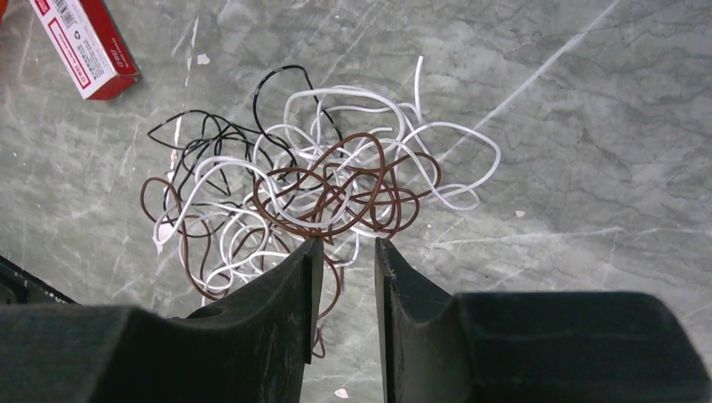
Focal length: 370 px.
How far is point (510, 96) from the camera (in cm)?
17.5
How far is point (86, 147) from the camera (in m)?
0.269
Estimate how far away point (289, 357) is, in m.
0.083
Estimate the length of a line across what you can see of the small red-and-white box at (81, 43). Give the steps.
Actual size ~ 4.1 cm
Edges: (59, 55), (114, 26)
Size in the image = sqrt((114 - 59)**2 + (55 - 26)**2) = 62 px
